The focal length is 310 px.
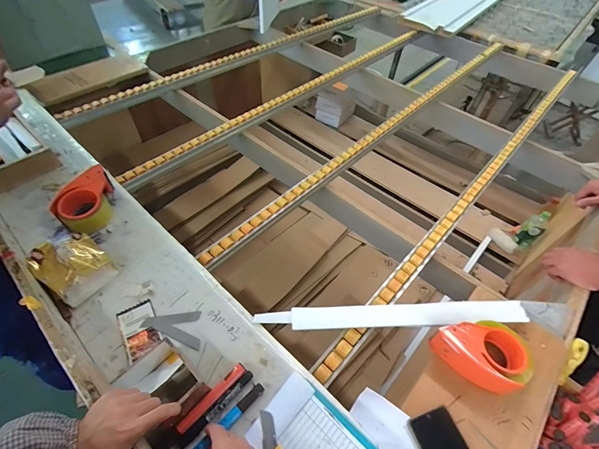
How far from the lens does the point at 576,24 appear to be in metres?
1.505

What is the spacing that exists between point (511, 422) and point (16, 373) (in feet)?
5.818

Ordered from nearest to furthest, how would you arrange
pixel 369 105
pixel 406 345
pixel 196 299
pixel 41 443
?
pixel 41 443 < pixel 196 299 < pixel 406 345 < pixel 369 105

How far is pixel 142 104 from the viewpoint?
1.289 metres

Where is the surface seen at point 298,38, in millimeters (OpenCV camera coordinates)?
(-5, -818, 1343)

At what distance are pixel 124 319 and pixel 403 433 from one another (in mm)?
530

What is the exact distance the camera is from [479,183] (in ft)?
2.771

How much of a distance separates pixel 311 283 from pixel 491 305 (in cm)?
74.0

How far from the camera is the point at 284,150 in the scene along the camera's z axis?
188.0 cm

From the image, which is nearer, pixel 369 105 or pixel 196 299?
pixel 196 299

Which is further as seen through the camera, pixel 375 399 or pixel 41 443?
pixel 375 399

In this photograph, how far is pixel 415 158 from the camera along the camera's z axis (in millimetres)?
1830

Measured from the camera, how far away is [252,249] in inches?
54.41

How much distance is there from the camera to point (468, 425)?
1.695 ft

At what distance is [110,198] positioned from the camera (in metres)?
0.755

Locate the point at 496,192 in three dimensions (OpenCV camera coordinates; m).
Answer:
(1.085, -0.178, 1.680)

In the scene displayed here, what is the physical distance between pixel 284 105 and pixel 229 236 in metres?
0.599

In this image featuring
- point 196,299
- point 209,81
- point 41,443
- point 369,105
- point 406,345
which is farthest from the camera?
point 369,105

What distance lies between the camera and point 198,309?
58.9 centimetres

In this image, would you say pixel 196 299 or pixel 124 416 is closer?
pixel 124 416

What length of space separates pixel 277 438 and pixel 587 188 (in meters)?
1.050

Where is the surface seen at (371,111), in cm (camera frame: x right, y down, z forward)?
(49.6, -78.1, 210.0)

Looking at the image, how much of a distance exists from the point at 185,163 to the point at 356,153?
1016mm
